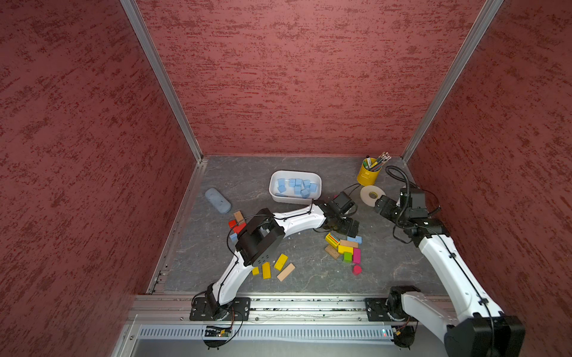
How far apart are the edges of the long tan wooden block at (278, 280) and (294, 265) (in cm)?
8.2
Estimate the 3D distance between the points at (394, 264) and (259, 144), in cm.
86.0
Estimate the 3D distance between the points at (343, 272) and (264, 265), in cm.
31.1
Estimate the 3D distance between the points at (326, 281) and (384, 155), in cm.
60.1
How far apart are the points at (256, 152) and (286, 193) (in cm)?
33.3
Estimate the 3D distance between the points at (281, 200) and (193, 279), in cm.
47.3
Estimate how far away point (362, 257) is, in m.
0.879
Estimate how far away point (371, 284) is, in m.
0.816
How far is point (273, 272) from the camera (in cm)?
83.4
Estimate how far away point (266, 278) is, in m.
0.818
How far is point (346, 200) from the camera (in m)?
0.728
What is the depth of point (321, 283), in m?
0.816
